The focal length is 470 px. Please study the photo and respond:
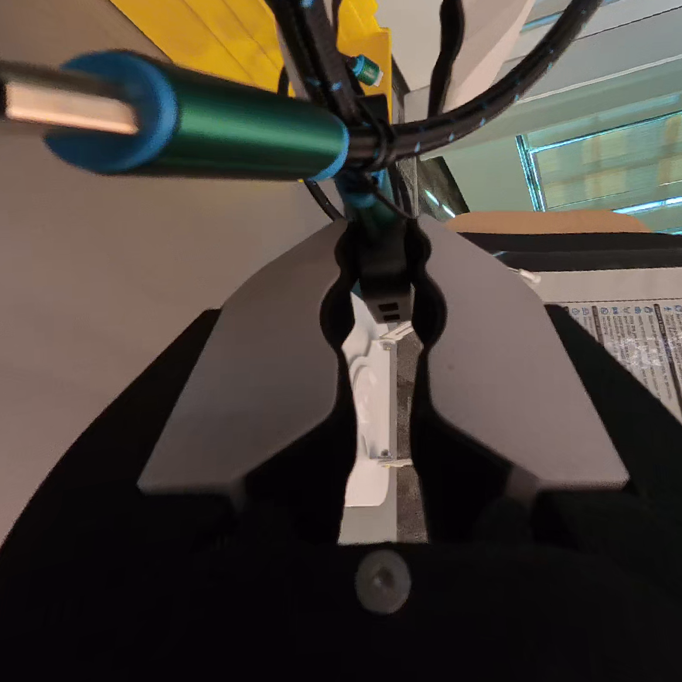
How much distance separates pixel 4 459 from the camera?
24.7 cm

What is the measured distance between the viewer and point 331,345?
0.290ft

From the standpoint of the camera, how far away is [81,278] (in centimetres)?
27.8

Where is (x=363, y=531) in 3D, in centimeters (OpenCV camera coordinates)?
(2.9, 19.3, 55.2)

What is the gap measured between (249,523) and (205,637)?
0.043 feet

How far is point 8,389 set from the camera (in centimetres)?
24.7

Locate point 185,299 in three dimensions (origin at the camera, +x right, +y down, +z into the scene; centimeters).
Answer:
(-10.7, -3.4, 34.4)

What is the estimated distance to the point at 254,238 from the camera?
415 millimetres

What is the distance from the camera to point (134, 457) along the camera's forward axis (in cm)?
7.5

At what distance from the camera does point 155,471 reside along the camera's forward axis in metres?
0.073

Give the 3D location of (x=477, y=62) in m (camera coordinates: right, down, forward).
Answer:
(0.041, -0.084, 0.125)

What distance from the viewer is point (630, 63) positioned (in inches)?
103.71

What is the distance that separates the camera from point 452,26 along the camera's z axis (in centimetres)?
12.5

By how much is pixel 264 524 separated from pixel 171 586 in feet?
0.038
